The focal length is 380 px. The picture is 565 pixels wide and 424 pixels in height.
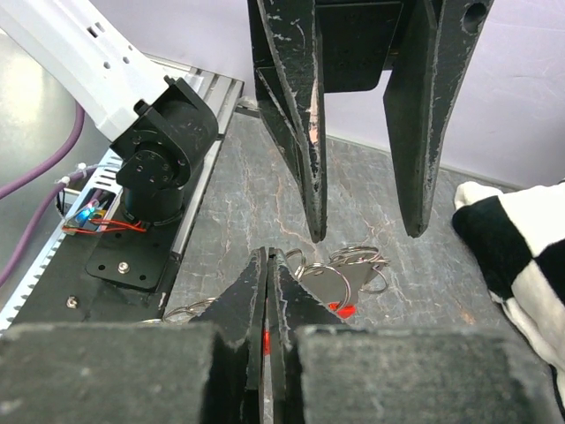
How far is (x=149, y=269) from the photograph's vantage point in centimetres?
37.0

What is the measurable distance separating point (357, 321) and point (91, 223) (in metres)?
0.297

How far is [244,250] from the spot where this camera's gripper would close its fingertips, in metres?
0.282

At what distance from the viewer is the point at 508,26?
53.7cm

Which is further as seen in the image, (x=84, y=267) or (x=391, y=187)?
(x=391, y=187)

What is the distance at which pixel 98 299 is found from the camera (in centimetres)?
34.5

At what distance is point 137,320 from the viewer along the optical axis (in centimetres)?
34.5

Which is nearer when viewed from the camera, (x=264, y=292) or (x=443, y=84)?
(x=264, y=292)

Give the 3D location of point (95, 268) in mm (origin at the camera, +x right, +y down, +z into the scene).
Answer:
(-177, 54, 356)

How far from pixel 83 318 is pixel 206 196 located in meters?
0.194

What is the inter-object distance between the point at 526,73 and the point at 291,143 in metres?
0.573

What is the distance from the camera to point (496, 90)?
1.984 ft

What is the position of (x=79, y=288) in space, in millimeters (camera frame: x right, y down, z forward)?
(-187, 71, 346)

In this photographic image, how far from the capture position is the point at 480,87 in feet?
1.983

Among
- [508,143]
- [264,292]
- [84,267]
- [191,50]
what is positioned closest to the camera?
[264,292]

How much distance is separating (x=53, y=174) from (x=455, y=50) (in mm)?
431

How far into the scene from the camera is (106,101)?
11.60 inches

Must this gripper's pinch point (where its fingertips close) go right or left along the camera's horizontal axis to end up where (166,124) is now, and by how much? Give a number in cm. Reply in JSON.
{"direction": "left", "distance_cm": 8.9}

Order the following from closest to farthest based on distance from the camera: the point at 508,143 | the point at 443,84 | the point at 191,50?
the point at 443,84 < the point at 191,50 < the point at 508,143

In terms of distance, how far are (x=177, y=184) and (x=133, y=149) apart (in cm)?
4.7

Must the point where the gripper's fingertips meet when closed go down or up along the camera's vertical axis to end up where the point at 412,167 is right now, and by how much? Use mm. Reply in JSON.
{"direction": "up", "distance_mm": 35}

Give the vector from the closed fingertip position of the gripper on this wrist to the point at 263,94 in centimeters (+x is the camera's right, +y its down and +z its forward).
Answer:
(-0.3, -7.3, 3.1)

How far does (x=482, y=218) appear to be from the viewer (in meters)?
0.488

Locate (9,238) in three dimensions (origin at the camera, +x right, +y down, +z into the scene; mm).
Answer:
(-266, 25, 361)

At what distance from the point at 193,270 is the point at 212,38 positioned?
39.0cm

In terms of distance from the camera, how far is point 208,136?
13.74 inches

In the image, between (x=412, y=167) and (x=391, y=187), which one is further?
(x=391, y=187)
